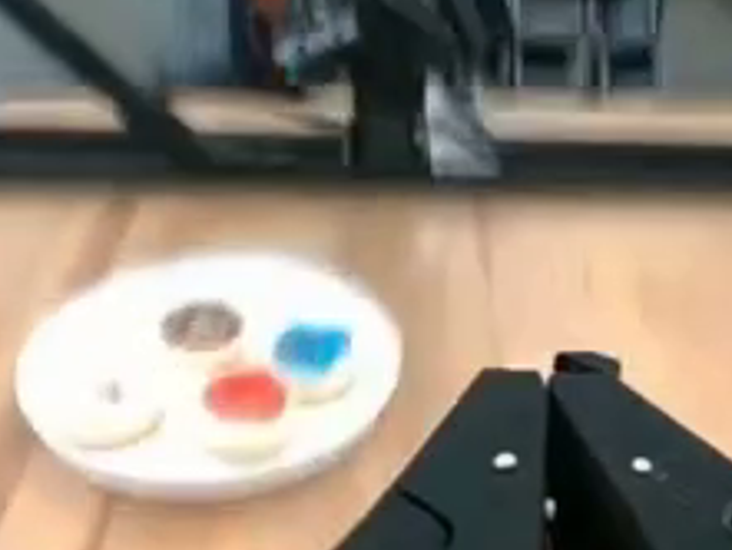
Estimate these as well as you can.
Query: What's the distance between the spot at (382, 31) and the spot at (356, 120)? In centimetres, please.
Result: about 22.2 cm
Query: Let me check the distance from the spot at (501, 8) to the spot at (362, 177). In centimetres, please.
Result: about 24.1 cm
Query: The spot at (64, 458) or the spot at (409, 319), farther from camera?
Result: the spot at (409, 319)
